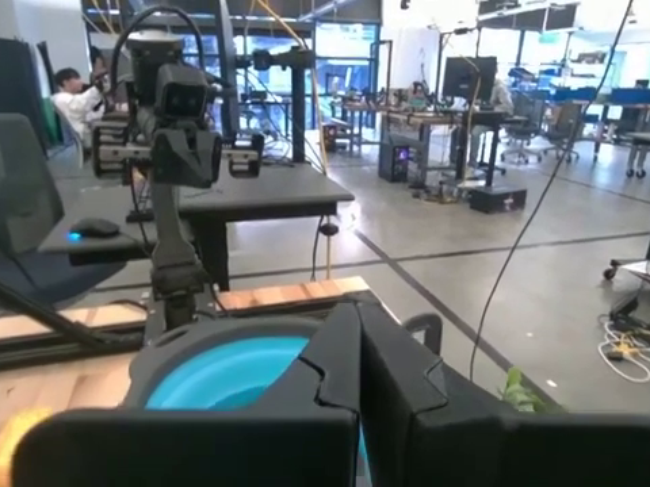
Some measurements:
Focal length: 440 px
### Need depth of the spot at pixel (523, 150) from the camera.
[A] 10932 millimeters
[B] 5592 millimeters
B

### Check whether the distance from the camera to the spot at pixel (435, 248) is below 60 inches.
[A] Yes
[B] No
B

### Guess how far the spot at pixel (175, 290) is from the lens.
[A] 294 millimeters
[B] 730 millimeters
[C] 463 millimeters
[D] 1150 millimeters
B

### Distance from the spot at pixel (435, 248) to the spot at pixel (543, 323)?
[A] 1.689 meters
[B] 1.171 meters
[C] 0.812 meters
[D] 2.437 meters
B

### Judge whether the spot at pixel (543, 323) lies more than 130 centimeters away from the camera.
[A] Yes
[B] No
A

